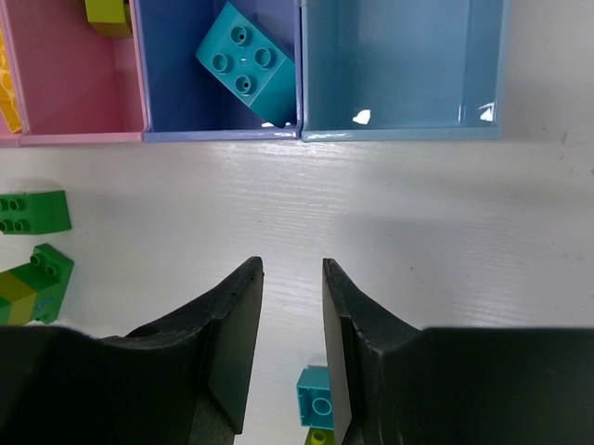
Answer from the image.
1. In which direction and by how much should the end effector translate sideways to align with the cyan lego @ [236, 51]? Answer in centimeters.
Left 2.9 cm.
2. How big is the sideways gap from the hand to the dark green lego @ [40, 212], and which way? Answer in centimeters.
Left 19.3 cm.
3. If the end effector travels 4.5 cm straight along where it's pointed, does it stop short of the dark green lego @ [40, 212]? Return a boolean.
True
4. Would the hand remain short of the cyan lego @ [236, 51] following a 20 cm forward move along its axis? Return a boolean.
False
